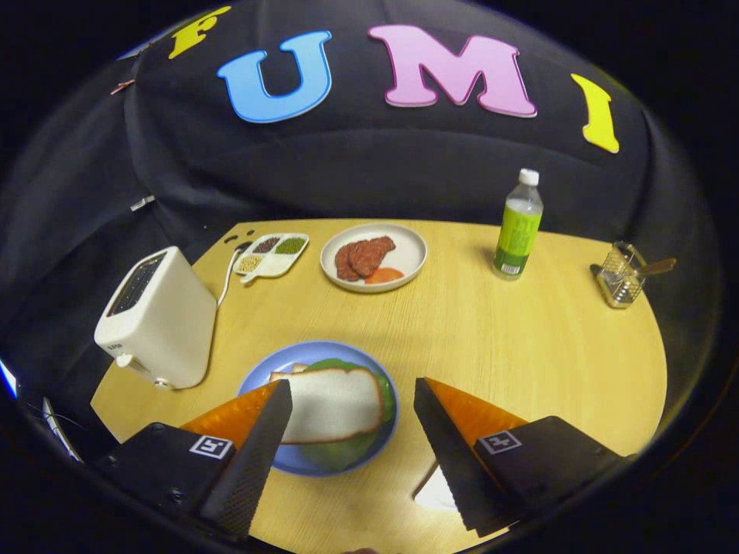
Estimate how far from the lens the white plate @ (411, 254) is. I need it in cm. approx. 50.5 cm
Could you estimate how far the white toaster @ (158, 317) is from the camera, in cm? approx. 24.5 cm
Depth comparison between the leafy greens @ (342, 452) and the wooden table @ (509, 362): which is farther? the wooden table
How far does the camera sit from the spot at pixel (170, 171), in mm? approx. 649 mm
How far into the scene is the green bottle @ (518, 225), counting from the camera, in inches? approx. 13.5 in
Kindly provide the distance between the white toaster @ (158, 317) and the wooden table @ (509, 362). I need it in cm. approx. 48.2 cm
